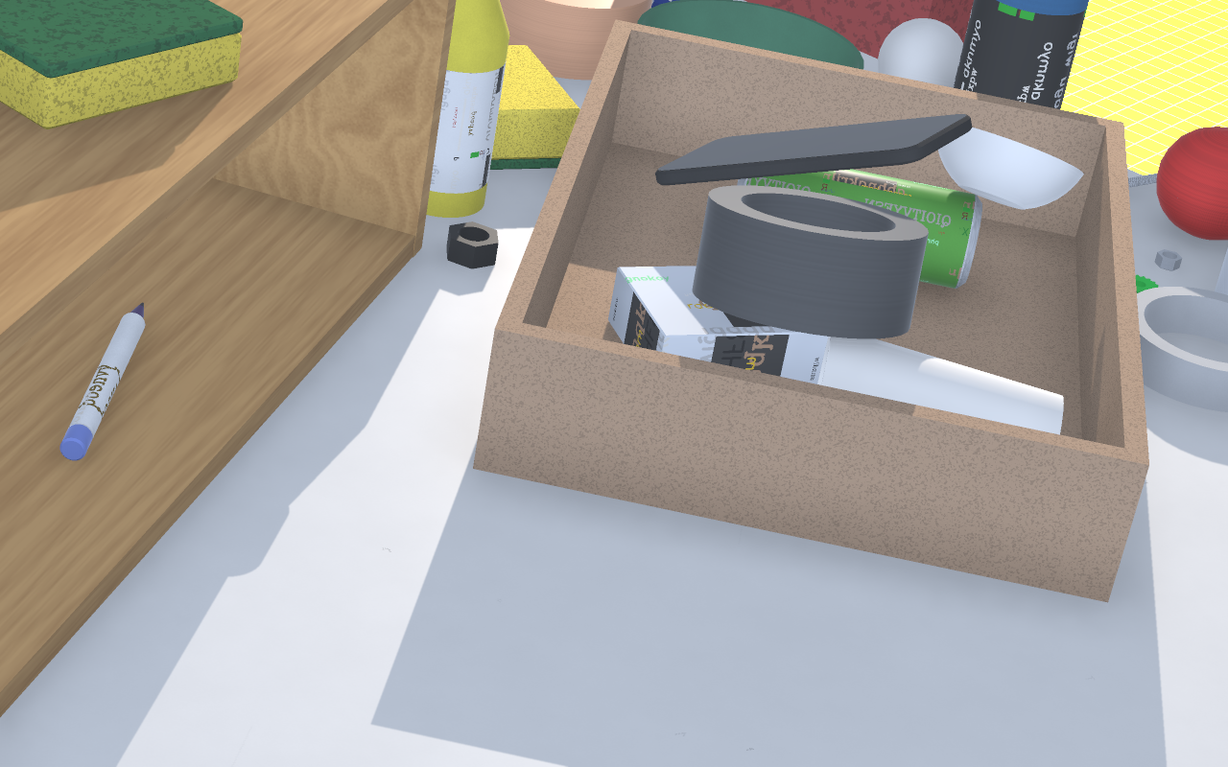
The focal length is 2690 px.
Question: At what distance from the camera does the surface at (41,290) appear (cm)? Tell me briefly.
Answer: The camera is separated from the surface at (41,290) by 97cm.

Question: Estimate the distance from the camera to the nut at (472,244). (Unit: cm) Use a full sentence.
Answer: The nut at (472,244) has a depth from the camera of 142cm.

Question: Does the gap between the lens and the surface at (298,734) exceed 50cm? True or false?
Answer: True

Question: Say whether the surface at (756,86) is located less than 70cm from the camera that shot this. True or false?
Answer: False

Question: how far between the bowl at (1006,170) and the nut at (472,244)
(Unit: cm) Use a full sentence.
Answer: Measured in 3D, the distance from the bowl at (1006,170) to the nut at (472,244) is 29cm.

Question: what is distance of the bowl at (1006,170) to the camera
(Unit: cm) Tell me briefly.
Answer: Measured from the camera, the bowl at (1006,170) is 143cm away.

Question: Less than 50cm from the camera: is that where the surface at (1206,601) is? True or false?
Answer: False

